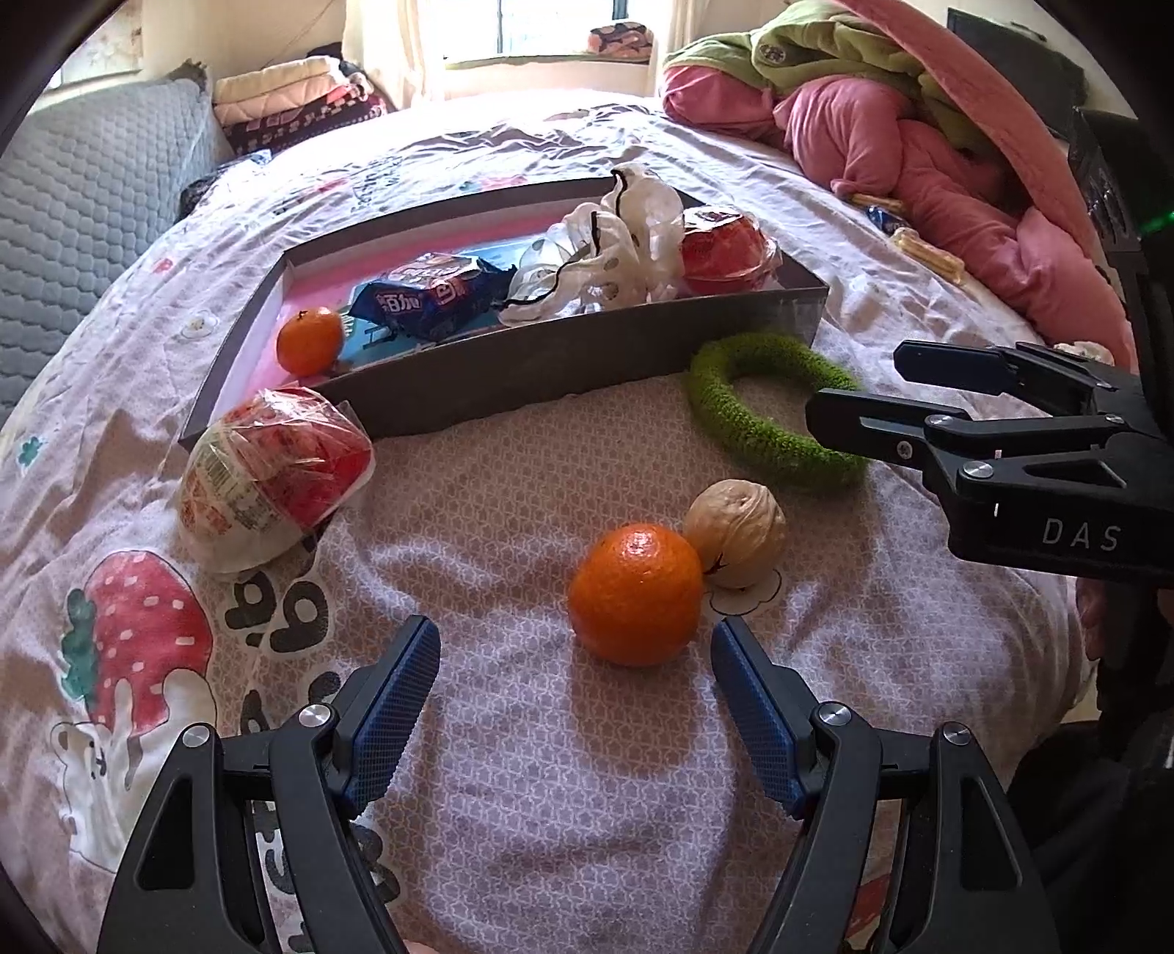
The real-world width of the orange seen at (633,601) is close to 3.4 centimeters.
The orange seen at (633,601) appears at a camera distance of 10.7 centimeters.
The z-distance from the camera to the blue cookie pack seen at (438,293) is 18.2 centimeters.
